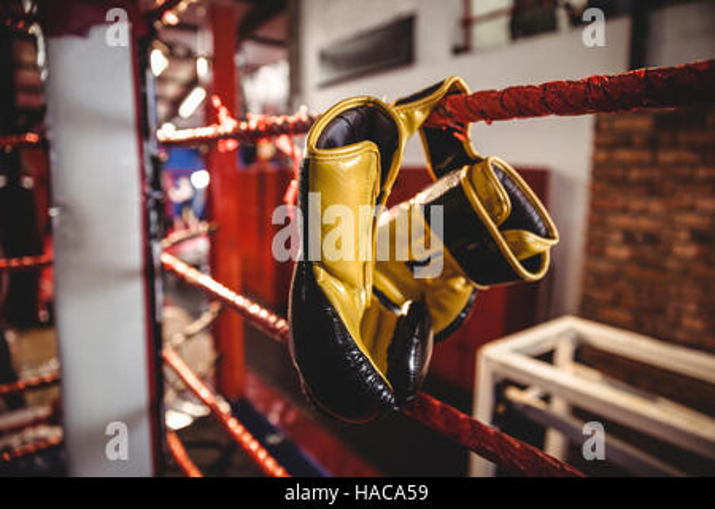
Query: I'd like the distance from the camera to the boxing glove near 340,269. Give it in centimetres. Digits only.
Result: 43.8
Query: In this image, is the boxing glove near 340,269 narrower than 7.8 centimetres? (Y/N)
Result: N
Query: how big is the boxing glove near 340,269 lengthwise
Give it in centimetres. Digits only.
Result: 28.0
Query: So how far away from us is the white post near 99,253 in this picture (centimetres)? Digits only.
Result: 83.8
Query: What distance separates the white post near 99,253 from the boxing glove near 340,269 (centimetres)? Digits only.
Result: 57.8
